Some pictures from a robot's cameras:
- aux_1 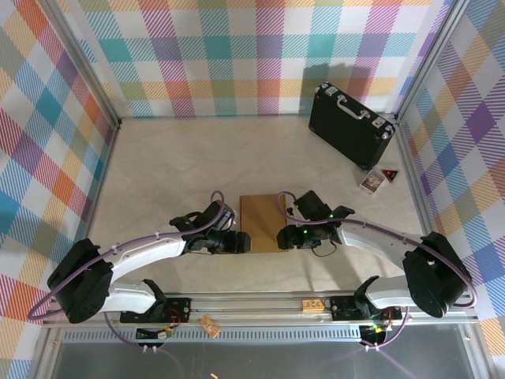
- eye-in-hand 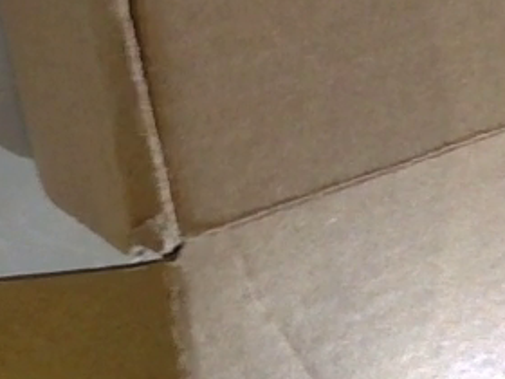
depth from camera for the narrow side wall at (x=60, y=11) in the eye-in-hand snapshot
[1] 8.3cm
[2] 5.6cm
[1]
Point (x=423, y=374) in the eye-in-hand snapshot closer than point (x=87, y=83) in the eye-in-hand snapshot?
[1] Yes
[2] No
[2]
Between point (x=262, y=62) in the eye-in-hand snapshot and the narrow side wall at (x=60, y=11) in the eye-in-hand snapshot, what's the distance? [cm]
2.5cm
